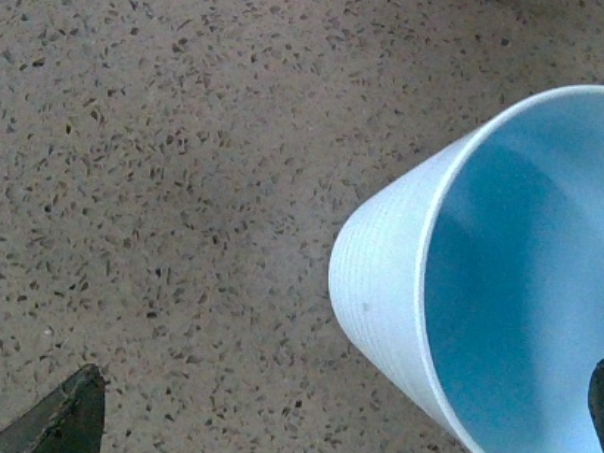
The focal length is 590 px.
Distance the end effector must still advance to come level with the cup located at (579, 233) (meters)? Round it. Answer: around 0.05 m
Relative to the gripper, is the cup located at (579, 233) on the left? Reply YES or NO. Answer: NO
